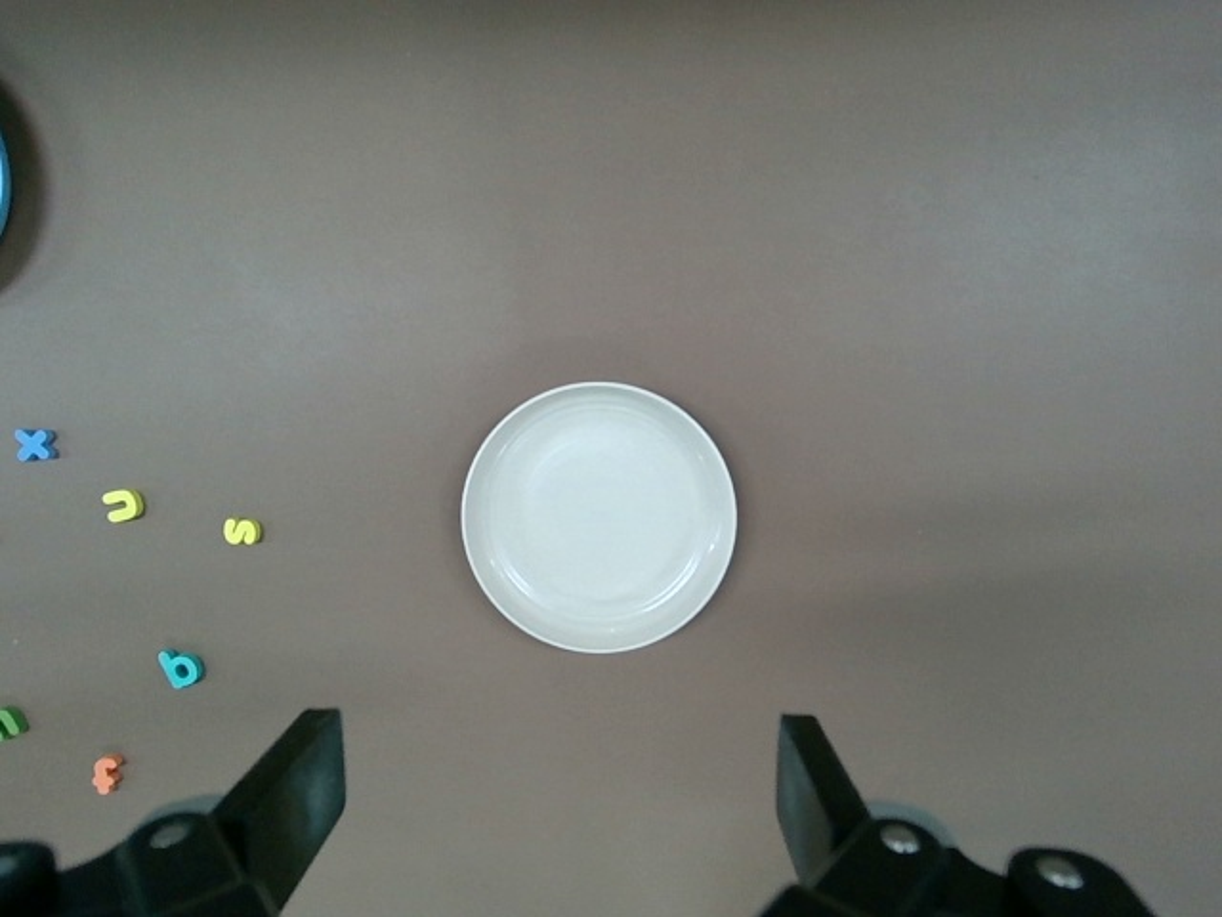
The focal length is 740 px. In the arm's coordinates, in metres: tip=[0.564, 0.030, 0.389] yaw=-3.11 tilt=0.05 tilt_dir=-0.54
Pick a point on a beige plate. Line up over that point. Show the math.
Beige plate: pixel (596, 518)
Spot straight below the gripper: (618, 495)
Error right in the image ≈ -0.016 m
Error up in the image ≈ -0.018 m
Image right, in the arm's axes = (cos(yaw), sin(yaw)) = (cos(-3.11), sin(-3.11)) = (-1.000, -0.032)
Image up, in the arm's axes = (-sin(yaw), cos(yaw)) = (0.032, -1.000)
Move = error right · image right + error up · image up = -0.016 · (-1.000, -0.032) + (-0.018) · (0.032, -1.000) = (0.015, 0.019) m
Goal = tip + move = (0.564, 0.030) + (0.015, 0.019) = (0.579, 0.049) m
Distance to move = √(0.015² + 0.019²) = 0.024 m
Already lined up (within 0.02 m)? 0.024 ≥ 0.02, so no
